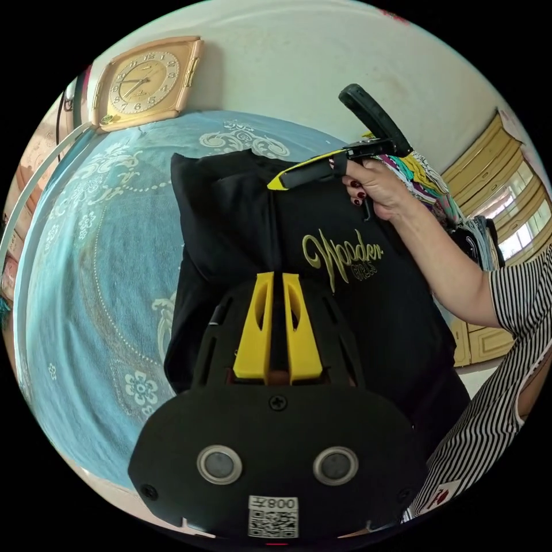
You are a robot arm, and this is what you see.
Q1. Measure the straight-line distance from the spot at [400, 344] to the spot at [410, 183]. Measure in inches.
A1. 29.5 inches

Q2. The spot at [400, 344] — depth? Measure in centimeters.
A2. 30.2 centimeters

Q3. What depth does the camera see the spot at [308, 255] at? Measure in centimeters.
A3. 29.5 centimeters

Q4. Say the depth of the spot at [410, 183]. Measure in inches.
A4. 21.1 inches

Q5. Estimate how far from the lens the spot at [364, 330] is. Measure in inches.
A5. 11.1 inches

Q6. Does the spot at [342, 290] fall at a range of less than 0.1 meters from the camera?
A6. no

